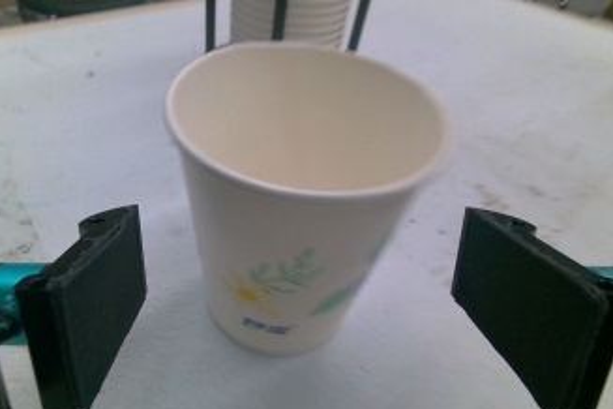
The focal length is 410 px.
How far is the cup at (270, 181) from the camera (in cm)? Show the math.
Real size ≈ 8.2 cm
Opposite edges: (206, 282), (352, 54)
Size in pixels = √((352 − 206)² + (282 − 54)²) = 271 px
Depth = focal length × real size ÷ size in pixels = 410 × 8.2 ÷ 271 = 12.4 cm
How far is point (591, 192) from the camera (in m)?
0.22
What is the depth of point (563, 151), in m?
0.25
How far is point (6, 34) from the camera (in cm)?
30.7
